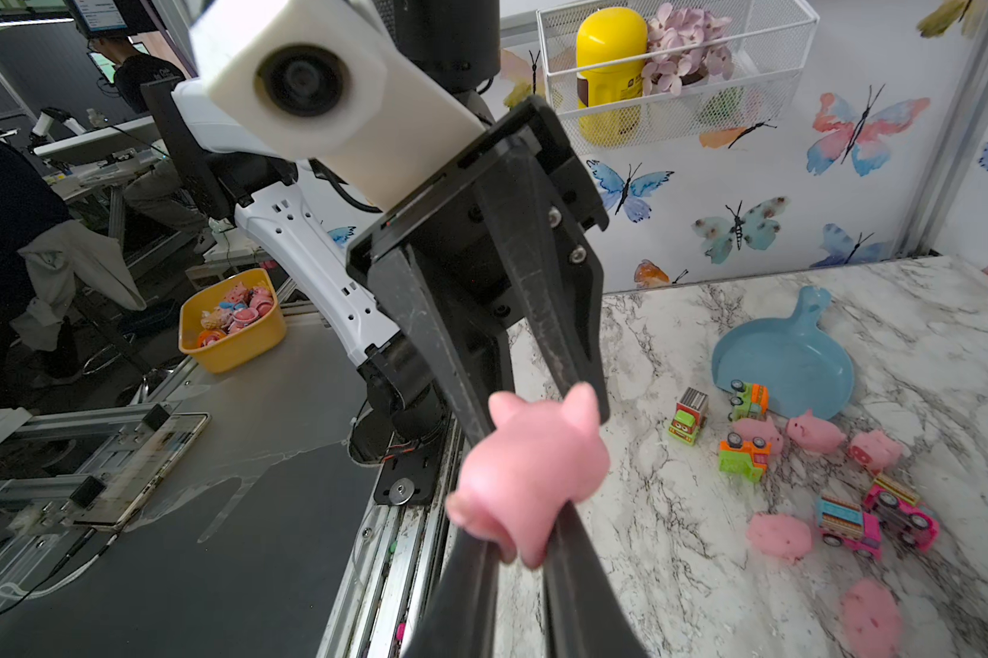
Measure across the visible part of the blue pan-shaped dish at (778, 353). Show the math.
Physical size ≈ 15.4 cm
Edges: (715, 383), (840, 345)
Size in the image = √((840 − 715)² + (383 − 345)²) = 131 px
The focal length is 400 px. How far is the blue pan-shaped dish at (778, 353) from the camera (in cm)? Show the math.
Depth = focal length × physical size / size in the image = 400 × 15.4 / 131 = 47.0 cm
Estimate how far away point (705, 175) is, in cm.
64.7
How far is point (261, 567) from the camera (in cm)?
43.5
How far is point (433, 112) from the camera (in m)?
0.130
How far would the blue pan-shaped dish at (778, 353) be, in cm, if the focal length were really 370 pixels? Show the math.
Depth = focal length × physical size / size in the image = 370 × 15.4 / 131 = 43.5 cm
